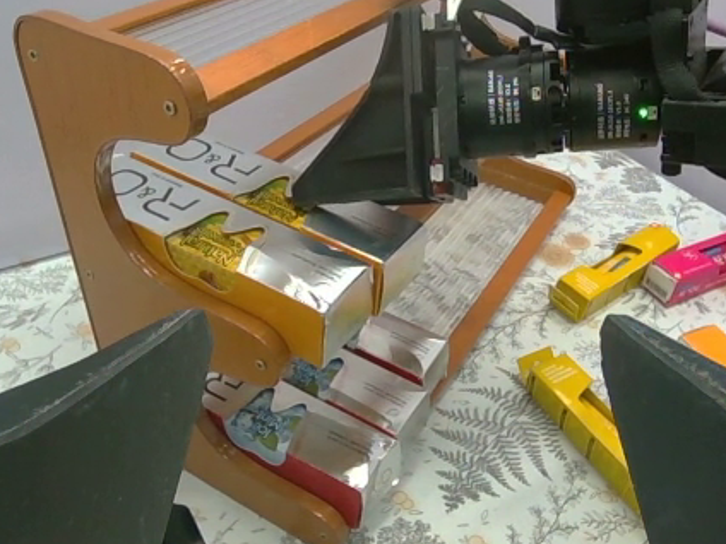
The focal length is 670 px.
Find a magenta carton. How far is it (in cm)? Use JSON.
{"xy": [690, 271], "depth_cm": 64.7}
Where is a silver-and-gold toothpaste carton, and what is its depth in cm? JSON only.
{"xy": [307, 288], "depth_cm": 33.4}
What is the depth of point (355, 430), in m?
0.43
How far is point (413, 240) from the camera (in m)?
0.39
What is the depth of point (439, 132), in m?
0.35
